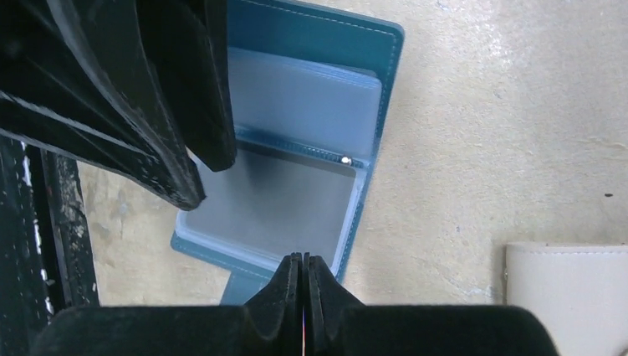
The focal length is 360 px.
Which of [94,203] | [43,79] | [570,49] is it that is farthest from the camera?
[94,203]

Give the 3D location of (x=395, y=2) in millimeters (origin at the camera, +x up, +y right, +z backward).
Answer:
(95, 44, -198)

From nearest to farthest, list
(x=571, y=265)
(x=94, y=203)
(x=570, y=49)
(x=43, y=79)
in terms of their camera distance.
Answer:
(x=43, y=79) < (x=571, y=265) < (x=570, y=49) < (x=94, y=203)

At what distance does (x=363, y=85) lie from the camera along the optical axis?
0.141 metres

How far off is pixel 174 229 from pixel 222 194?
0.038m

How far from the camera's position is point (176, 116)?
15.2cm

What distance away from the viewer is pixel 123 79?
89mm

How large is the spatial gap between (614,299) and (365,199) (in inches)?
4.62

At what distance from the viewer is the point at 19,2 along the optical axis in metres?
0.081

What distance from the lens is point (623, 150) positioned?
0.178m

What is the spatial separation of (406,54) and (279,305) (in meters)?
0.158

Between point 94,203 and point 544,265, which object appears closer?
point 544,265

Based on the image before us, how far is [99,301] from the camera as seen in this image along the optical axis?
0.233 meters

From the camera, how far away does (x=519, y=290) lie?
17.0 centimetres

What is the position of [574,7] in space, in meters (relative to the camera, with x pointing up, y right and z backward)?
(0.085, 0.130, -0.182)

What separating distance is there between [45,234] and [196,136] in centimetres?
16.8

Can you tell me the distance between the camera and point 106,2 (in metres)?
0.075

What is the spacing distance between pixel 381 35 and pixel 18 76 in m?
0.118

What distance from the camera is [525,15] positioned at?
0.186 meters

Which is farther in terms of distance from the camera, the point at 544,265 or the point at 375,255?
the point at 375,255

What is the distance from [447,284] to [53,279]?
25.4cm

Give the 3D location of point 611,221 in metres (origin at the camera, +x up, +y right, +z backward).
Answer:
(-0.021, 0.147, -0.178)

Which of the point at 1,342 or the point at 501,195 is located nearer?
the point at 501,195
